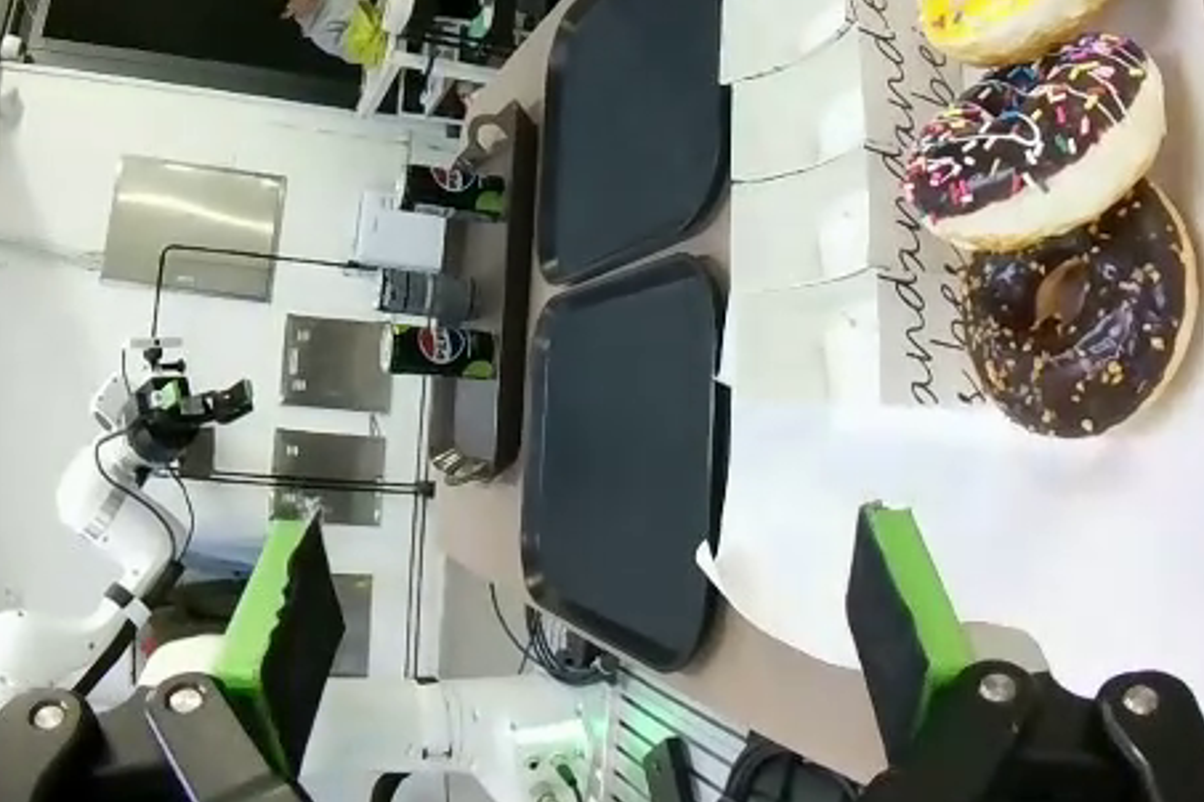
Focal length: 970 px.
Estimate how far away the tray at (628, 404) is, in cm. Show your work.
Actual size ~ 26.5 cm
Edge pixels: (614, 646), (636, 270)
Size in pixels = sqrt((636 - 614)**2 + (646 - 270)**2) = 377 px
Depth = focal length * actual size / size in pixels = 970 * 26.5 / 377 = 68.2 cm
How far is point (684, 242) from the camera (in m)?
0.63
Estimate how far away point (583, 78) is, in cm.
81.4
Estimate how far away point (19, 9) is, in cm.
338.8
